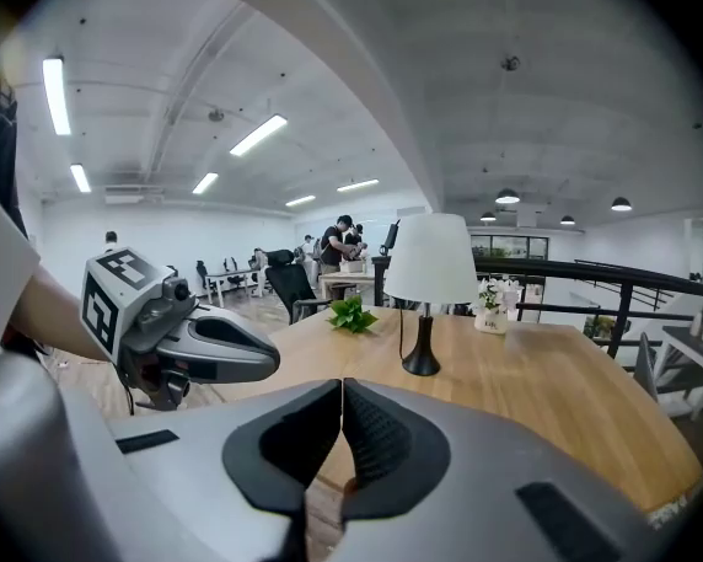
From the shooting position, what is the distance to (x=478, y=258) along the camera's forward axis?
35.52 inches

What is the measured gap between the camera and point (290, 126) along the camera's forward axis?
10.388 feet

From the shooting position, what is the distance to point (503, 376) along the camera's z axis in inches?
14.53

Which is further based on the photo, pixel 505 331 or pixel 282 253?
pixel 282 253

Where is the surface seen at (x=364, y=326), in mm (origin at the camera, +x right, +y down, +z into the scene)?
(51, 177, 712)

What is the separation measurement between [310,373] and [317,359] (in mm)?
67

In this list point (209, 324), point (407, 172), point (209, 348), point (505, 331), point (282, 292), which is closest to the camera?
point (209, 348)

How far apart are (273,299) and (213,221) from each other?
346.6cm

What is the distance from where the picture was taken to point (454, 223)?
0.34m

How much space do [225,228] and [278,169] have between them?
261.2 cm

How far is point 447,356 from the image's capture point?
1.641 ft

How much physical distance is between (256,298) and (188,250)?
270.8 centimetres

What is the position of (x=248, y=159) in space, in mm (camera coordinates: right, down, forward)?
(-2702, -3296, 4072)

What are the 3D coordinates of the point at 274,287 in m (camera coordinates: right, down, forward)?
(-0.638, 0.050, 1.469)

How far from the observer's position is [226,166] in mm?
4106

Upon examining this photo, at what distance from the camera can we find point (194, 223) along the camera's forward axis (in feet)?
14.87

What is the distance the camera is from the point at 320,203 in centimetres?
619.3

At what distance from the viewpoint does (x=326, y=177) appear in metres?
5.98

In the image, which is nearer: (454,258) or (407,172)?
(454,258)

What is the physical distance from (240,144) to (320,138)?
220.3cm

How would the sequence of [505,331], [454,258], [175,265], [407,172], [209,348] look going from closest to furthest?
[209,348] → [454,258] → [505,331] → [175,265] → [407,172]

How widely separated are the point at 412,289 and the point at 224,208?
6.99m

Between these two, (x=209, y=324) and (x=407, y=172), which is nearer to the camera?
(x=209, y=324)
